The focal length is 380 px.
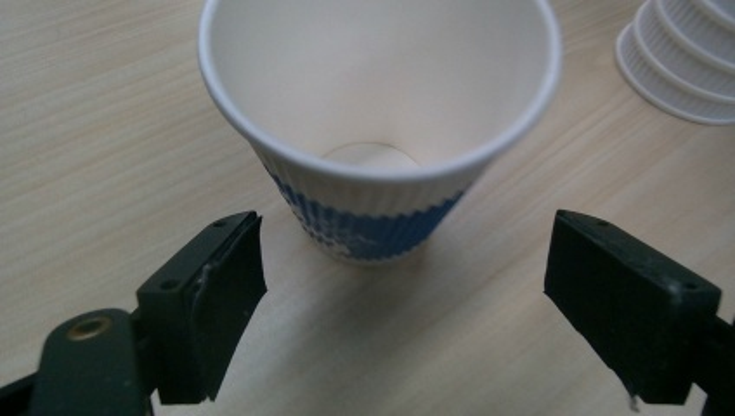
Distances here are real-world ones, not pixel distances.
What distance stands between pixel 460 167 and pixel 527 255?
0.106m

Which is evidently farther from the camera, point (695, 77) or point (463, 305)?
point (695, 77)

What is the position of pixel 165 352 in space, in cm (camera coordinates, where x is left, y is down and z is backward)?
(3.6, 2.5, -6.6)

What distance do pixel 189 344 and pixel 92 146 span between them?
0.150 m

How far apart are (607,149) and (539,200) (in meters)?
0.049

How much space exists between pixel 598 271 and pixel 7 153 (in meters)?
0.228

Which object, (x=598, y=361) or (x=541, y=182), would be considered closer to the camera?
(x=598, y=361)

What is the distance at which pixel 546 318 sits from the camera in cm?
14.7

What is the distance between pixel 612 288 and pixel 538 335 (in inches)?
3.14

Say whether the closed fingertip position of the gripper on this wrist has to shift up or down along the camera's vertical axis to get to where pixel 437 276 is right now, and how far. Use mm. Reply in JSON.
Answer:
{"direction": "down", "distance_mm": 20}

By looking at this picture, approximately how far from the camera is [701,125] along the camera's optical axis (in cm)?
19.2

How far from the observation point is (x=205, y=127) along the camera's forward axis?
0.177 meters

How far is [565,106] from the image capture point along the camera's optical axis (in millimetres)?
194

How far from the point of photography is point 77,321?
0.063 m

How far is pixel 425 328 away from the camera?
0.144 m

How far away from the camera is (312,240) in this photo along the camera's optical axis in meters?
0.156

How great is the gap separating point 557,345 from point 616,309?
0.264ft

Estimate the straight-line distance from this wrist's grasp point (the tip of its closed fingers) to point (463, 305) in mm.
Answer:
54

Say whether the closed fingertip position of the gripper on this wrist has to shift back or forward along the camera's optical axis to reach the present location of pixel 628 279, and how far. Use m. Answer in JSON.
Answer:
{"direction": "back", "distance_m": 0.044}

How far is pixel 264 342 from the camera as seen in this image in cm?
13.9

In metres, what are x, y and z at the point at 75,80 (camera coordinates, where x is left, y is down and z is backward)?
(0.145, -0.063, -0.185)

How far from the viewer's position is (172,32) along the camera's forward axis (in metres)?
0.202

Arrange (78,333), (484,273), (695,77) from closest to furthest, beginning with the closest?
(78,333), (484,273), (695,77)

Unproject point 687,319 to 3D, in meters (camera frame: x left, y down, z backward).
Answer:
(-0.053, 0.019, -0.062)

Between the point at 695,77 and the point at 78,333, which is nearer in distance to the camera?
the point at 78,333

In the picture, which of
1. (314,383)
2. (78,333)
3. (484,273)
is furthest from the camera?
(484,273)

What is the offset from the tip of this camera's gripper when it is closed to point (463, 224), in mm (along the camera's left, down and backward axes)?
(-32, 0, -49)
